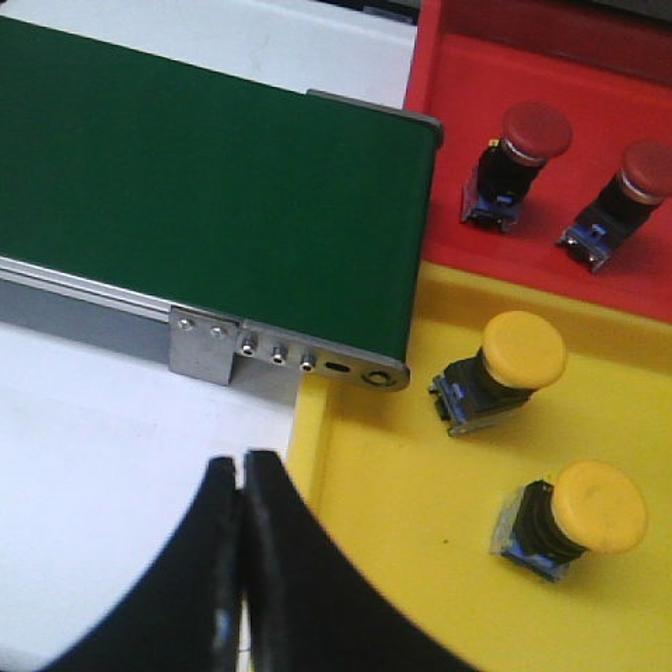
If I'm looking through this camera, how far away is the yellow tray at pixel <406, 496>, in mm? roughly 346 mm
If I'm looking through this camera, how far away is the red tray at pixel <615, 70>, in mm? roughly 513 mm
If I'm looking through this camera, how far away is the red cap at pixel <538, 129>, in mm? roughly 371 mm
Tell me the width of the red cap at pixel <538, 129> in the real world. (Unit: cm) roughly 3.6 cm
